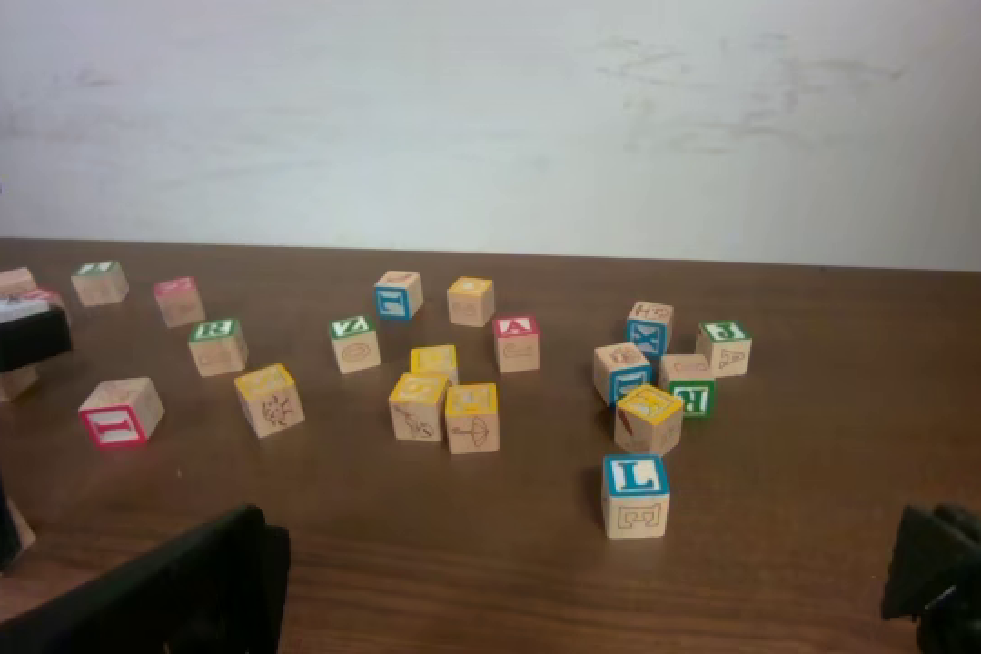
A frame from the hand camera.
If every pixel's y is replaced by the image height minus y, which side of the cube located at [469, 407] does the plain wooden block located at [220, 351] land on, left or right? Left.
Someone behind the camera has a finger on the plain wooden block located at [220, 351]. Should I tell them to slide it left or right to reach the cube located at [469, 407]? Right.
